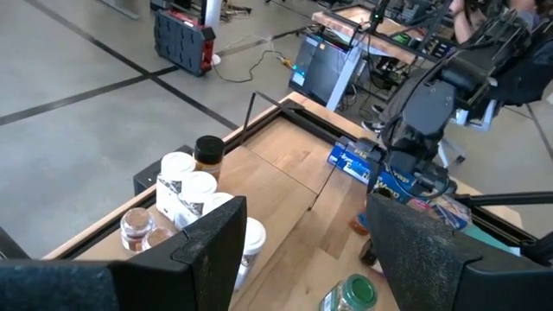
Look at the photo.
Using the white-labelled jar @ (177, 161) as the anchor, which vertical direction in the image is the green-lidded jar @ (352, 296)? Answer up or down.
down
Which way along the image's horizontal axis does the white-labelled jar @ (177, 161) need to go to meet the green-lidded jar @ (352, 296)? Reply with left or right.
right
